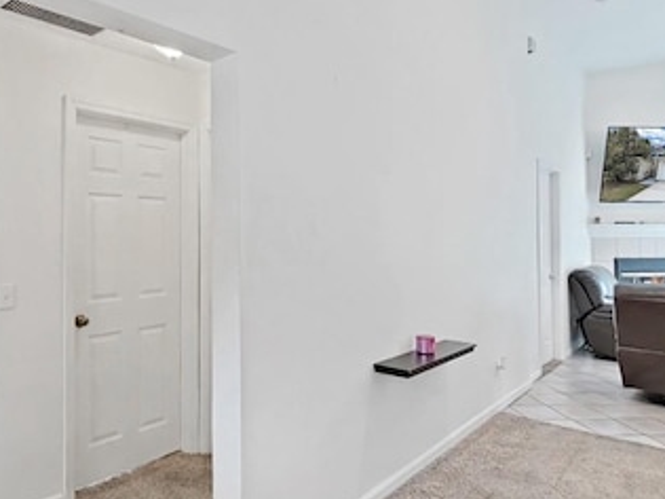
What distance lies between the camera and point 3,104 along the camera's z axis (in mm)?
2422

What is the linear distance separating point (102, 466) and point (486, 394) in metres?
2.64

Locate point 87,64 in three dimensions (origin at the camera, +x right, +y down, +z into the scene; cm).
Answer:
(-129, -97, 281)

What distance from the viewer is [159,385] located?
3403 mm

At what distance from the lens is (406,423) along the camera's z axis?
126 inches

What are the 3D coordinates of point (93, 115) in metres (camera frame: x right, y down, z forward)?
(-1.28, -0.72, 2.88)

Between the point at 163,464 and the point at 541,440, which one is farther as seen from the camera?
the point at 541,440

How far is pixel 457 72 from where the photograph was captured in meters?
3.82

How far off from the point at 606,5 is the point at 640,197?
302 cm

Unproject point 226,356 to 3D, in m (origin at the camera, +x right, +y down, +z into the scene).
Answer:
(-0.41, 0.40, 2.12)

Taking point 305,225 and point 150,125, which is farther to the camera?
point 150,125

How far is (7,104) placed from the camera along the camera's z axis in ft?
8.03

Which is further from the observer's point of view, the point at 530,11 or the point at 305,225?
the point at 530,11

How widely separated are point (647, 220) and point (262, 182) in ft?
23.2

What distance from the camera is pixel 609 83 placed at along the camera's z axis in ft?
25.8

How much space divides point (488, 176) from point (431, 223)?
105 cm

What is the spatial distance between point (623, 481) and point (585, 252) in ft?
15.6

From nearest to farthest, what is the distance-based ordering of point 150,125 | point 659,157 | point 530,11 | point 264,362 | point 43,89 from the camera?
1. point 264,362
2. point 43,89
3. point 150,125
4. point 530,11
5. point 659,157

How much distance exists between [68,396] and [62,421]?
5.5 inches

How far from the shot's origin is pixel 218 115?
2.12 meters

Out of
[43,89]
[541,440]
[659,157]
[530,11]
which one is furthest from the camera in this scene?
[659,157]

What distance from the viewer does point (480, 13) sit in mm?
4190

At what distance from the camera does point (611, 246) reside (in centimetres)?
806
